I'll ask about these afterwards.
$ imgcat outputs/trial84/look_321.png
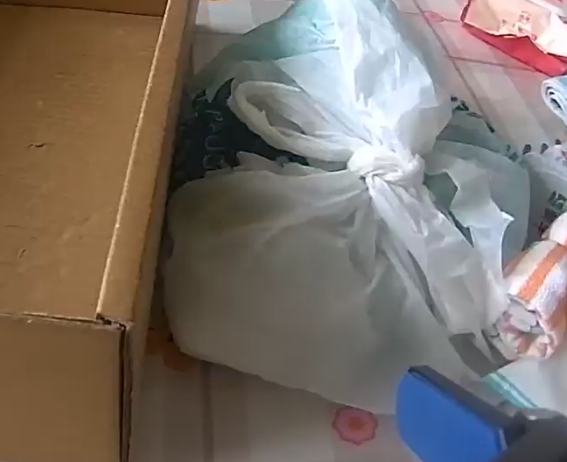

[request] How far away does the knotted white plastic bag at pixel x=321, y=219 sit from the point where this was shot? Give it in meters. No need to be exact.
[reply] Roughly 0.28 meters.
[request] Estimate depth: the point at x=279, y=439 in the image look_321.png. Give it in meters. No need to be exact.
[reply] Roughly 0.28 meters.
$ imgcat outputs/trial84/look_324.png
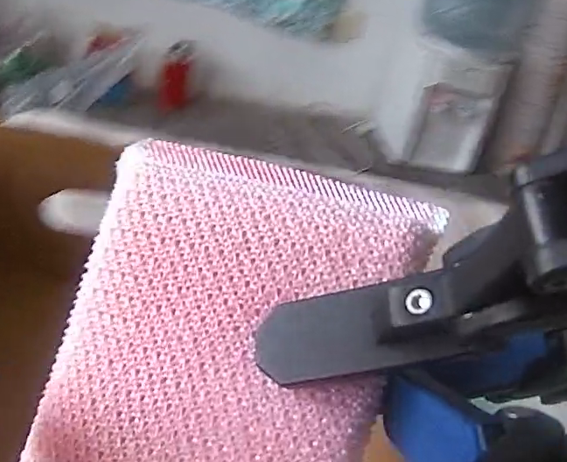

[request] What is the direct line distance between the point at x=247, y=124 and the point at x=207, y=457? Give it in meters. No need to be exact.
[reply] Roughly 1.81 meters.
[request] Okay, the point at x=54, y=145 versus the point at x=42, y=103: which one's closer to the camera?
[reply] The point at x=54, y=145.
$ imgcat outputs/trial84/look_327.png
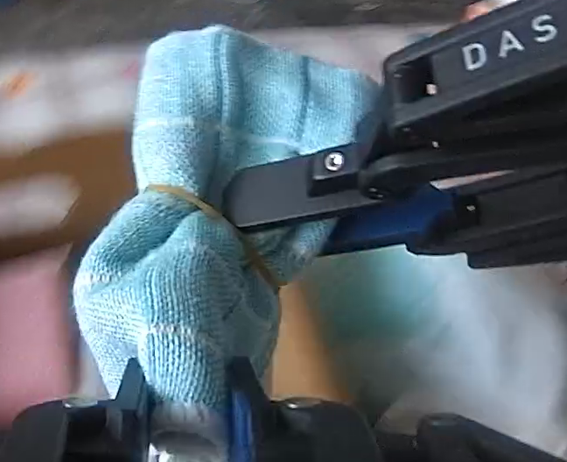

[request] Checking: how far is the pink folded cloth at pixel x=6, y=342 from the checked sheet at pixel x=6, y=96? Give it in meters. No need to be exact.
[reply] Roughly 0.30 meters.
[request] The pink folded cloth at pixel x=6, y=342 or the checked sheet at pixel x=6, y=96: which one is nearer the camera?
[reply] The pink folded cloth.
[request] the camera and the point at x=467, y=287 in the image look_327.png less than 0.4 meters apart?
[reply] Yes.
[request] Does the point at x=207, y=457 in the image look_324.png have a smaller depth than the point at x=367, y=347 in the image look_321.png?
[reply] Yes.
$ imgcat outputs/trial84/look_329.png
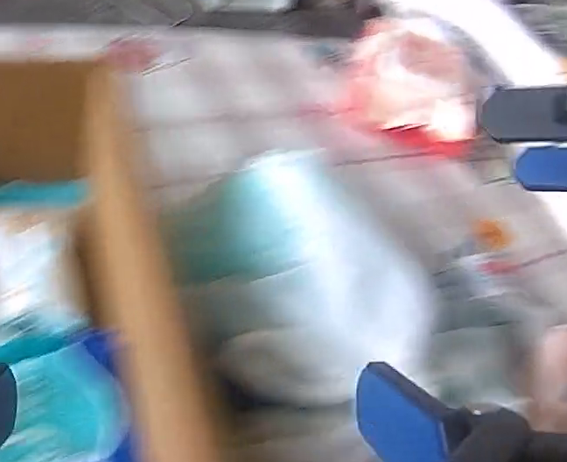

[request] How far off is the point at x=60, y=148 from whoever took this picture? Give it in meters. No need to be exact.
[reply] Roughly 0.38 meters.
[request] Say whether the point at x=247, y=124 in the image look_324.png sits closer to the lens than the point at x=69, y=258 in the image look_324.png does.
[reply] No.
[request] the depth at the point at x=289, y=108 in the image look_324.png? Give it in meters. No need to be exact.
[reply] Roughly 2.05 meters.
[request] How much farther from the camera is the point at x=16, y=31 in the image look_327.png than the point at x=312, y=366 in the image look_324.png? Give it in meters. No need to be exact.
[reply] 1.37 meters.
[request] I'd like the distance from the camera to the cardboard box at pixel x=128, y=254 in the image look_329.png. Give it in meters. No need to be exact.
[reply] Roughly 0.28 meters.
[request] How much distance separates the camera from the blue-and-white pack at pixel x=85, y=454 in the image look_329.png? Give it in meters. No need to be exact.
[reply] Roughly 0.24 meters.
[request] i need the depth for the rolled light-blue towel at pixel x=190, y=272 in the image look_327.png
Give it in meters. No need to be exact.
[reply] Roughly 0.14 meters.
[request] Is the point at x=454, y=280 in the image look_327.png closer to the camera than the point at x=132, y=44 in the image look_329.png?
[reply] Yes.
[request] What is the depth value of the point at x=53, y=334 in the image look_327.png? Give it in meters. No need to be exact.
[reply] Roughly 0.33 meters.
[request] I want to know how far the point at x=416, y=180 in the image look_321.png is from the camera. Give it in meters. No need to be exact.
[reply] Roughly 0.28 meters.
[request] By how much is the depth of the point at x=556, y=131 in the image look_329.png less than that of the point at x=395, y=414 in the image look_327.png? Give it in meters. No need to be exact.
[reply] 0.06 meters.
